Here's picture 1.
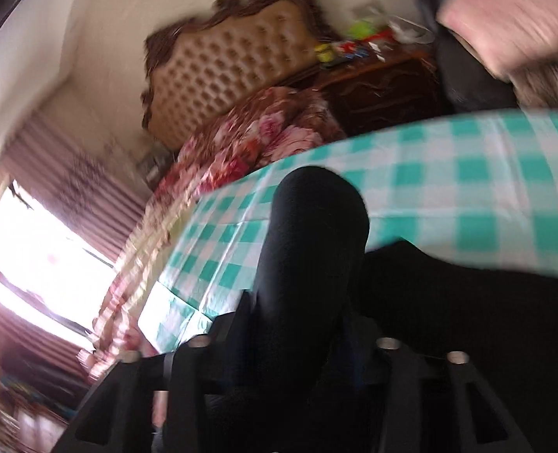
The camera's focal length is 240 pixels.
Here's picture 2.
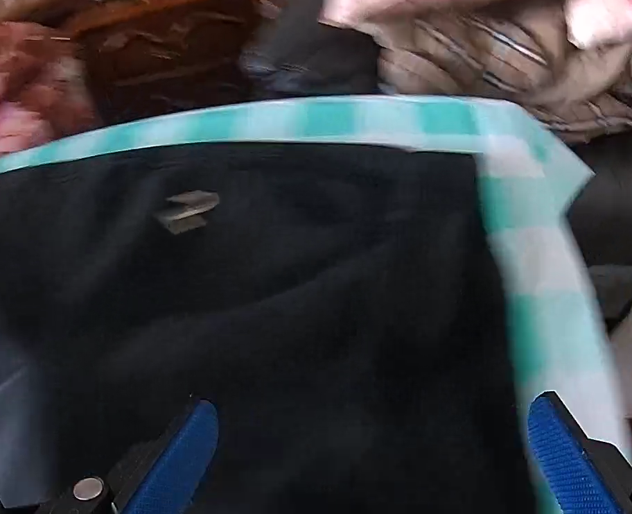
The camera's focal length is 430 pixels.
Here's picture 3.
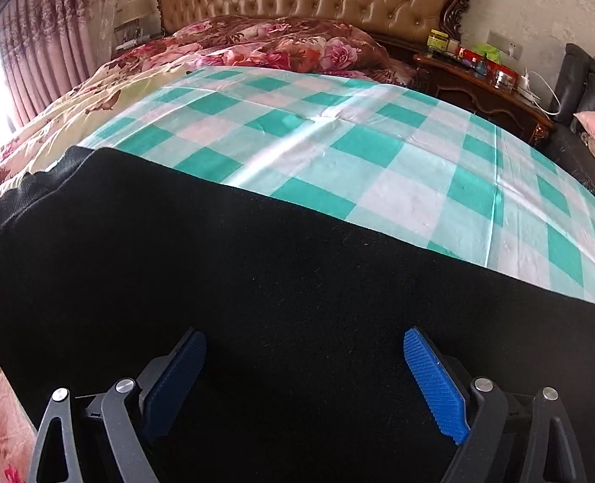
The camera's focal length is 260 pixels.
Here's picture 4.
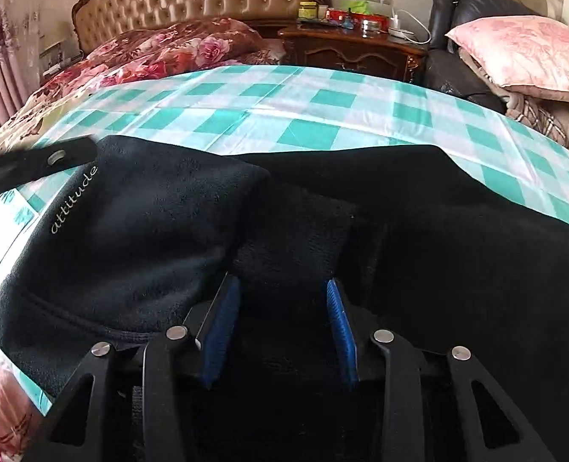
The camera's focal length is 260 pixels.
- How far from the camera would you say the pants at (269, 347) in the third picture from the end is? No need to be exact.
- approx. 20 centimetres
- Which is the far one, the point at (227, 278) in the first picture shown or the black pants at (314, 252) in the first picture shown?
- the point at (227, 278) in the first picture shown
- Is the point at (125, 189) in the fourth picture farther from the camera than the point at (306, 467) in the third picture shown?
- yes
